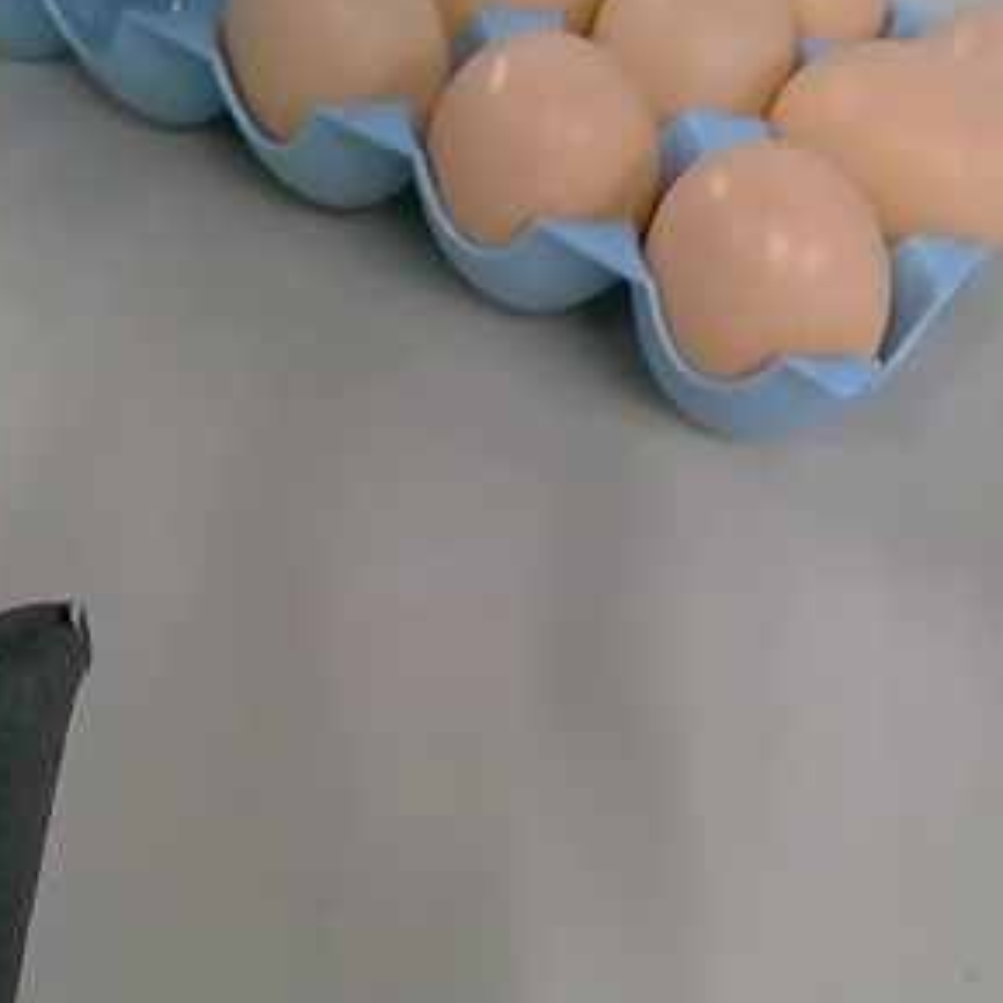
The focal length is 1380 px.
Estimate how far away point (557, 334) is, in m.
0.27
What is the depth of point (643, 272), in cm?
23.0
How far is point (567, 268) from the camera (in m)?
0.24
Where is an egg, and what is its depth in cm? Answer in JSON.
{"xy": [546, 137], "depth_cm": 23.5}
